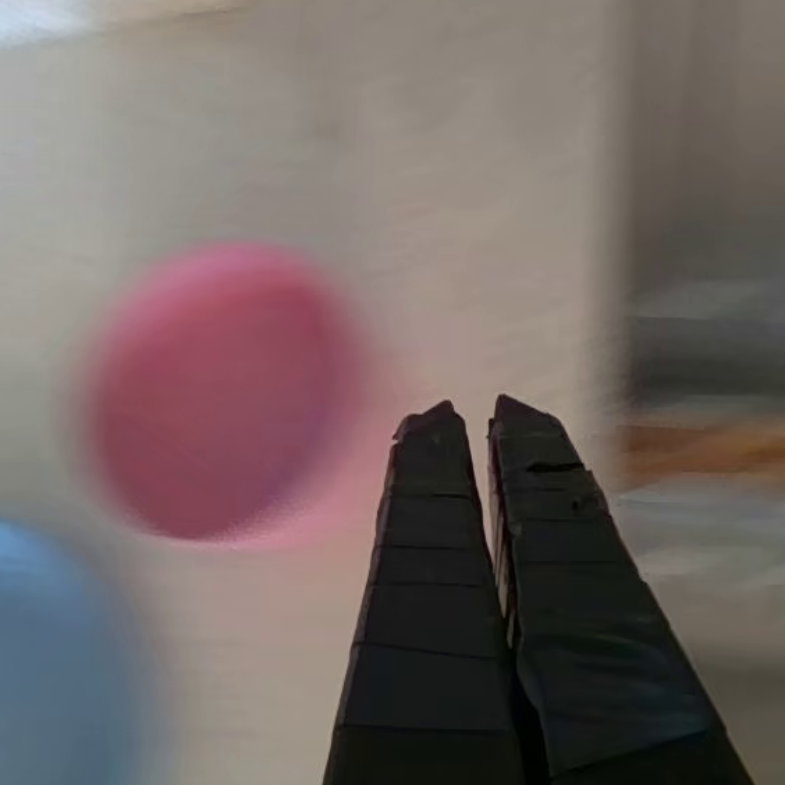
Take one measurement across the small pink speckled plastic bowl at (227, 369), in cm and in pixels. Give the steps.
Physical span ≈ 11.9 cm
Edges: (184, 539), (260, 245)
Span in the image = √((260 − 184)² + (539 − 245)²) = 304 px
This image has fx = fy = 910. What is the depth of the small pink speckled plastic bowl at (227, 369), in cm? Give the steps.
Depth = focal length × physical span ÷ span in the image = 910 × 11.9 ÷ 304 = 35.6 cm
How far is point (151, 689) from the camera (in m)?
0.38
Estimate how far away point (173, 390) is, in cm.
38.9
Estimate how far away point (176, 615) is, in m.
0.38
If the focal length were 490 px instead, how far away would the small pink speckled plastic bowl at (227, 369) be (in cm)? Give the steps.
Depth = focal length × physical span ÷ span in the image = 490 × 11.9 ÷ 304 = 19.2 cm
